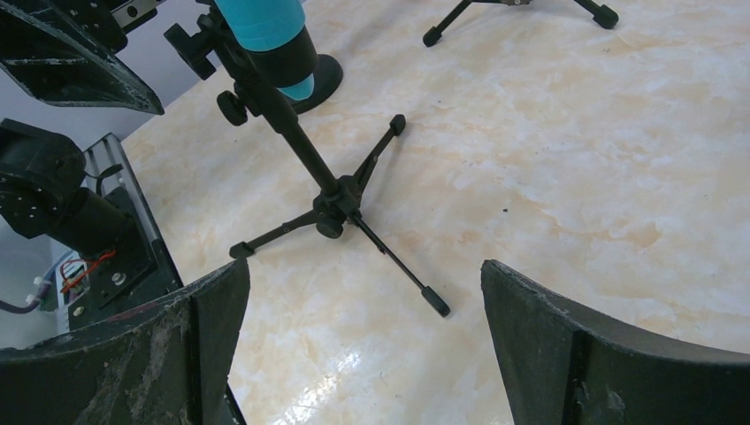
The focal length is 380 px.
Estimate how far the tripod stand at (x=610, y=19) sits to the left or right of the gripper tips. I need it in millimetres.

right: 231

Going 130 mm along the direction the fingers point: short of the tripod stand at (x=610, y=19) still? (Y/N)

Y.

